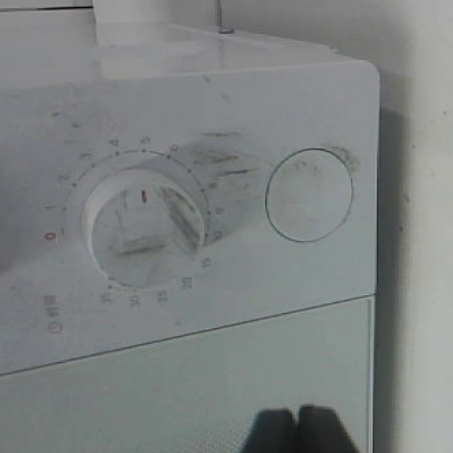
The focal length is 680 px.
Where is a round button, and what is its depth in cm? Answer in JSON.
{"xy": [309, 199], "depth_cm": 25.2}
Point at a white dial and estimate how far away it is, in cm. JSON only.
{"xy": [143, 221], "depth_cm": 21.3}
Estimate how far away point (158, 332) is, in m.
0.25
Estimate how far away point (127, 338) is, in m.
0.24
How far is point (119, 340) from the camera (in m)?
0.24
